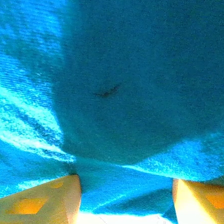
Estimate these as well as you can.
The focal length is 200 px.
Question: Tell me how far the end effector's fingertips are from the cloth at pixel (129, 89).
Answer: About 5.0 cm from the cloth at pixel (129, 89).

